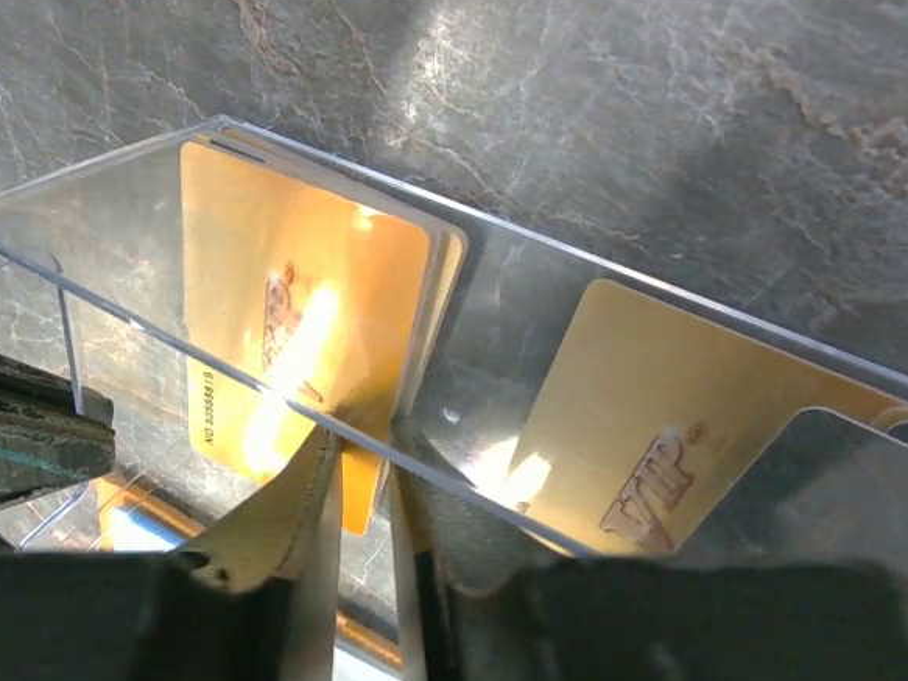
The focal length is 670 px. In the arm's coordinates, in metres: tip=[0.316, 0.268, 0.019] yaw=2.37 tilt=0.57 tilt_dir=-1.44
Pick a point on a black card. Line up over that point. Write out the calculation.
Black card: at (840, 496)
Spot straight below the gripper: (369, 428)
Error right in the image ≈ 0.088 m
Error up in the image ≈ 0.010 m, ignoring height (the point only appears below the landing spot because of the viewpoint)
Image right, in the arm's axes = (cos(yaw), sin(yaw)) = (cos(2.37), sin(2.37)) = (-0.717, 0.697)
Image up, in the arm's axes = (-sin(yaw), cos(yaw)) = (-0.697, -0.717)
Move = error right · image right + error up · image up = 0.088 · (-0.717, 0.697) + 0.010 · (-0.697, -0.717) = (-0.070, 0.054) m
Goal = tip + move = (0.316, 0.268) + (-0.070, 0.054) = (0.246, 0.322) m
Length of the move = √((-0.070)² + 0.054²) = 0.088 m
Lined up already (within 0.02 m)? 0.088 ≥ 0.02, so no
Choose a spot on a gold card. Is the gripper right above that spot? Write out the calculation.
Gold card: at (665, 402)
Spot straight below the gripper: (369, 428)
Error right in the image ≈ 0.057 m
Error up in the image ≈ 0.020 m
Image right, in the arm's axes = (cos(yaw), sin(yaw)) = (cos(2.37), sin(2.37)) = (-0.717, 0.697)
Image up, in the arm's axes = (-sin(yaw), cos(yaw)) = (-0.697, -0.717)
Move = error right · image right + error up · image up = 0.057 · (-0.717, 0.697) + 0.020 · (-0.697, -0.717) = (-0.055, 0.025) m
Goal = tip + move = (0.316, 0.268) + (-0.055, 0.025) = (0.261, 0.293) m
Length of the move = √((-0.055)² + 0.025²) = 0.060 m
Lined up (within 0.02 m)? 0.060 ≥ 0.02, so no
